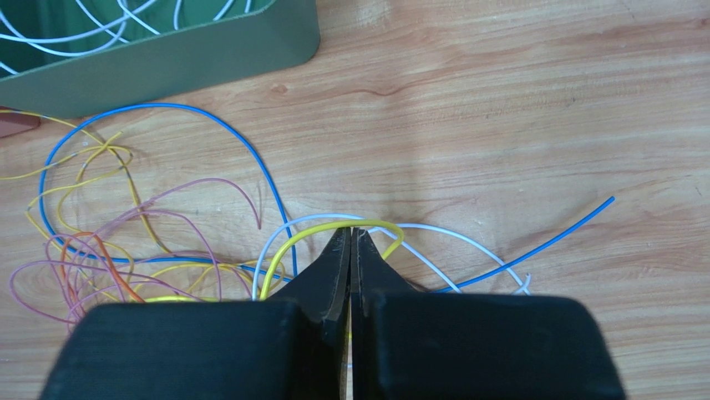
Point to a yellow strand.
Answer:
[292,242]

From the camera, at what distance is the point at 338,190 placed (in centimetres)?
19.4

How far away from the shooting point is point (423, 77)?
18.7cm

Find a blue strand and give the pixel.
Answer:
(258, 158)

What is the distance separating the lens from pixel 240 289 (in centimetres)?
20.3

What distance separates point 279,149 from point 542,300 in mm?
180

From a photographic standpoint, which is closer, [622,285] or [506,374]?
[506,374]

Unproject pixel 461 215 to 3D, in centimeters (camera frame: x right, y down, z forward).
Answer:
(5.7, 0.9, 18.2)

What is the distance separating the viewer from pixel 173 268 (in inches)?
8.33

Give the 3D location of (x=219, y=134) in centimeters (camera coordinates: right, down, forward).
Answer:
(-7.6, -3.8, 20.8)

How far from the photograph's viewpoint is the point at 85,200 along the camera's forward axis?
8.84 inches

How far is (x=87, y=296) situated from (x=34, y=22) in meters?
0.17

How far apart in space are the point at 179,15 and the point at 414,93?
148 mm

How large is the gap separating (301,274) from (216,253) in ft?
0.42

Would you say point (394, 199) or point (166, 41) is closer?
point (166, 41)

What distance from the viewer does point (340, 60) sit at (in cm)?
19.5

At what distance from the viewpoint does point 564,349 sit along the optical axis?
1.22 inches

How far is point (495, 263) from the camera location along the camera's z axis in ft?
0.59
